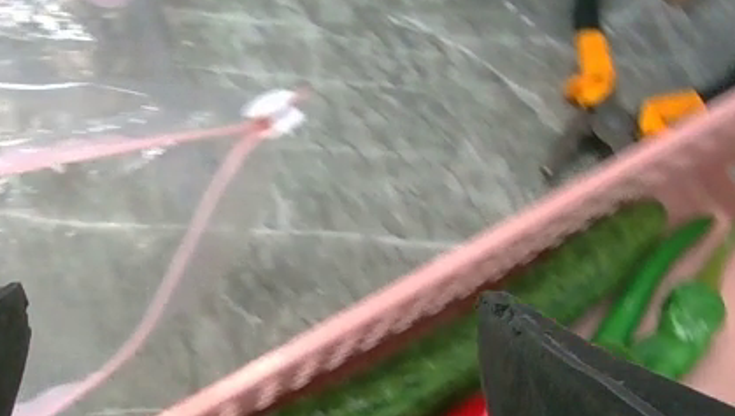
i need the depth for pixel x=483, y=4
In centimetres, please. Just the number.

38.1

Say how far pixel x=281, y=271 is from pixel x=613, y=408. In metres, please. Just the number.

0.232

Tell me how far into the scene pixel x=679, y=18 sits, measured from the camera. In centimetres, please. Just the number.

39.9

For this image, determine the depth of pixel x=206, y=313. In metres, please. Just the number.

0.304

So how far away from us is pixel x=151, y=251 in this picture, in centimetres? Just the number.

30.8

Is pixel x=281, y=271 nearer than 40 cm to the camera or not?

yes

